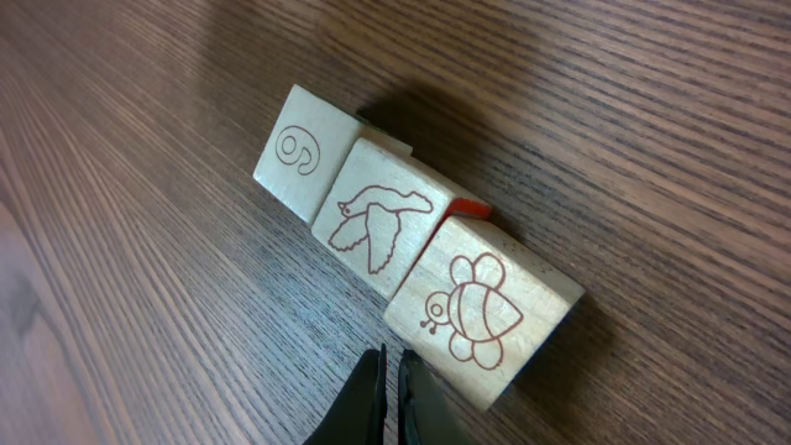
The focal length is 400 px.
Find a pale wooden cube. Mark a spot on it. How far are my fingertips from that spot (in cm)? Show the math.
Where the fingertips would meet: pixel (390, 368), depth ≈ 9.5 cm
Pale wooden cube: pixel (482, 302), depth ≈ 8.0 cm
Ahead = object depth − fingertip depth = 8.0 − 9.5 = -1.5 cm
Right of the fingertips ≈ 1.8 cm
Down from the fingertips ≈ -1.9 cm
Total distance = √(ahead² + right² + down²) = √((-1.5)² + 1.8² + (-1.9)²) = 3.0 cm
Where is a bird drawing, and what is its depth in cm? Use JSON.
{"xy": [372, 210], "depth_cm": 9.5}
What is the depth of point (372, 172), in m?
0.095
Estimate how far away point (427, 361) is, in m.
0.087
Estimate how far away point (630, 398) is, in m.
0.092
